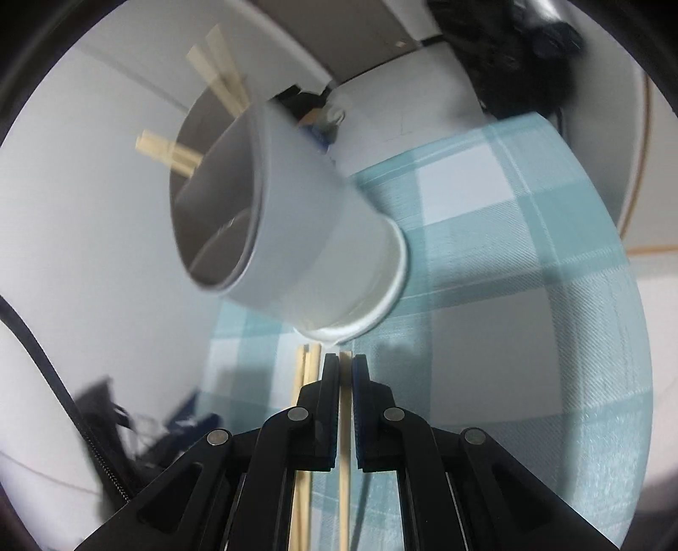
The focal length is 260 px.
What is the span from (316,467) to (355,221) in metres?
0.119

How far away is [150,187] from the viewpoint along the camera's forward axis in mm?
790

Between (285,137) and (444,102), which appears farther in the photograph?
(444,102)

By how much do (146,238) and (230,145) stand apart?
100.6 centimetres

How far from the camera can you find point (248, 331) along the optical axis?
28.2 centimetres

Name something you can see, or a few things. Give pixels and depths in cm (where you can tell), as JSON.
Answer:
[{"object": "single chopstick", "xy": [344, 466]}, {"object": "white divided holder", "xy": [322, 237], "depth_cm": 12.4}]

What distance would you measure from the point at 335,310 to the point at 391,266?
0.155 feet

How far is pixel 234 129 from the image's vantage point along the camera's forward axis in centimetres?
10.4

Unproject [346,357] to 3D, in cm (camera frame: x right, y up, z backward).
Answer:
(0.0, -3.1, -12.4)

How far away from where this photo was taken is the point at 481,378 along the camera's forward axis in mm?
128

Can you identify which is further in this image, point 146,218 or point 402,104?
point 402,104

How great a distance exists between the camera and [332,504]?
14.1 cm

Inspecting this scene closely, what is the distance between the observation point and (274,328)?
0.841 feet

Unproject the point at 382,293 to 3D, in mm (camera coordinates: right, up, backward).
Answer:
(23, 0, -168)

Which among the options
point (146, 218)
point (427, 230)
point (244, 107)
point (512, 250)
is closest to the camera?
point (244, 107)

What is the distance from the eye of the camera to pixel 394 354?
16.8 centimetres

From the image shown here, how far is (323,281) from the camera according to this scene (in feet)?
0.453

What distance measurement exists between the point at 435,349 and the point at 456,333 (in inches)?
0.64
